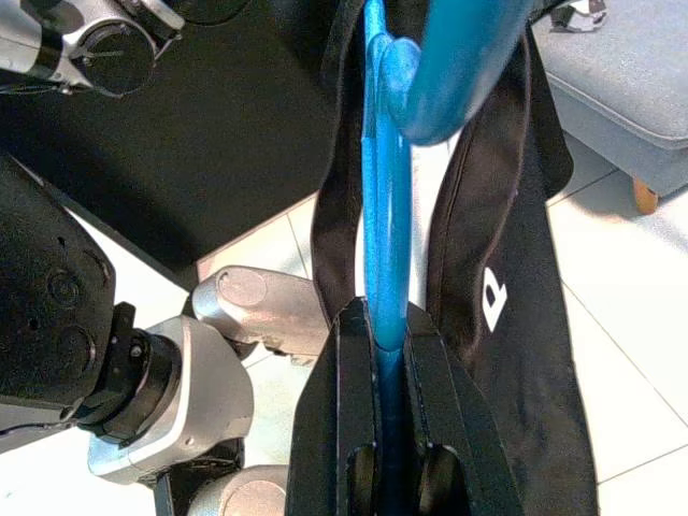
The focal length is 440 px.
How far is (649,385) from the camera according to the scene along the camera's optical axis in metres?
0.77

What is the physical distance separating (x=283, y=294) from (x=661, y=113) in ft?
2.27

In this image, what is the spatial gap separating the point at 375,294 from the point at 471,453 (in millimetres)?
30

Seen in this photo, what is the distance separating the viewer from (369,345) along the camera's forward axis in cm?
8.0

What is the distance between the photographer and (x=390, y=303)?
7.8 cm

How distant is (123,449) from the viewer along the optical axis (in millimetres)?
298

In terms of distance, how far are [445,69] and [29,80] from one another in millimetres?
402

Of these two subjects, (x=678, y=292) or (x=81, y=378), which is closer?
(x=81, y=378)

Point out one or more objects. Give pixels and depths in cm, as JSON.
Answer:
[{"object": "blue bar", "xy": [385, 214], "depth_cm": 7.5}]

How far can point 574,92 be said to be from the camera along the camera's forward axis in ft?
2.73

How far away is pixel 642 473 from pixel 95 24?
3.118ft

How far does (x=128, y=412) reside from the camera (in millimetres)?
277

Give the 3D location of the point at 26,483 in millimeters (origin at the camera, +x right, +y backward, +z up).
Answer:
(-777, -1055, -573)

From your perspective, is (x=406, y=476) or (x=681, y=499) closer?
(x=406, y=476)

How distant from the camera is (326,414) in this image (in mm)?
69

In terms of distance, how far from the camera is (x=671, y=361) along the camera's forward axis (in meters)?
0.78

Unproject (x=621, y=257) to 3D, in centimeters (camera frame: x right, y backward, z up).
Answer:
(59.4, -90.8, -1.5)

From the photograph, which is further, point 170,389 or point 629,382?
point 629,382
